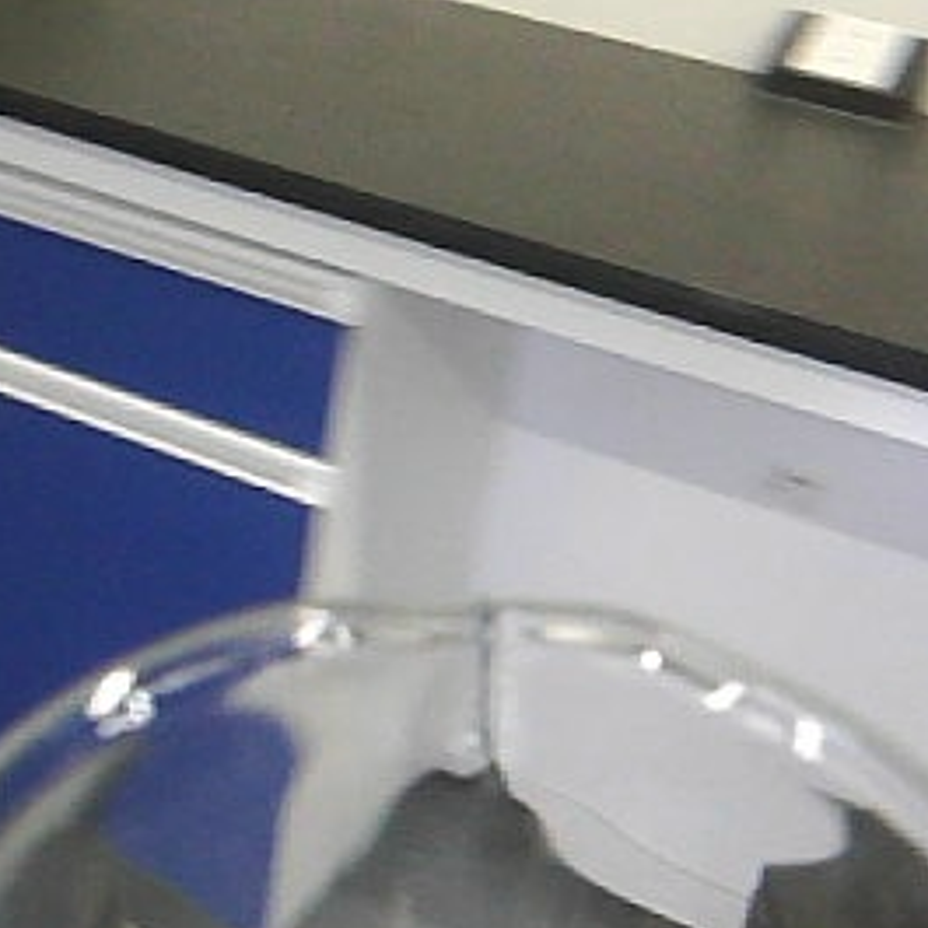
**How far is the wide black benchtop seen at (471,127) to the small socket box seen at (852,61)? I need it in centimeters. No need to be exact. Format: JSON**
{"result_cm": 48}

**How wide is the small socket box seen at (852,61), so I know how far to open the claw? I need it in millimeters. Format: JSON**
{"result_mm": 144}

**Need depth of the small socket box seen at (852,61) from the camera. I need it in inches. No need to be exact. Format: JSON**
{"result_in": 65}

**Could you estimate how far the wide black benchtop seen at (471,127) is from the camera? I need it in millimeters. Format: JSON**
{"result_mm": 1375}

